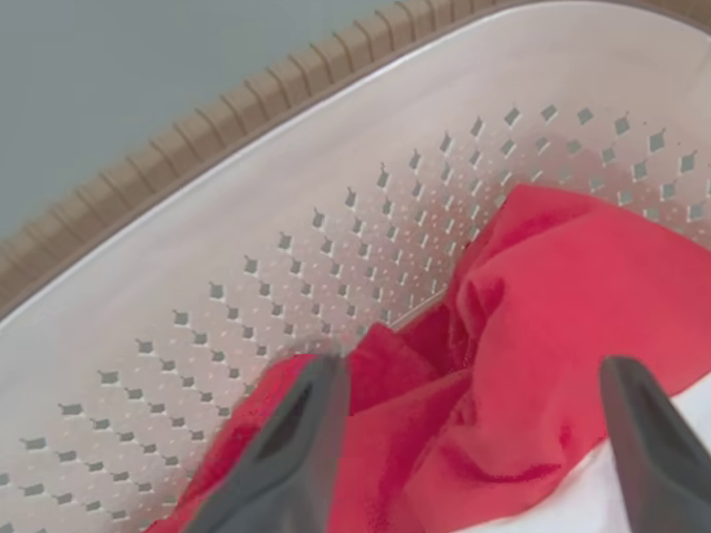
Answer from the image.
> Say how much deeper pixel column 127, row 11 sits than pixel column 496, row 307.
228 millimeters
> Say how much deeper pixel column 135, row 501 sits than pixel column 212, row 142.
76 millimeters
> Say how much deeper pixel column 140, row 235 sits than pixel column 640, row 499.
88 millimeters
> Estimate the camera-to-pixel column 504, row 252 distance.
189 millimeters
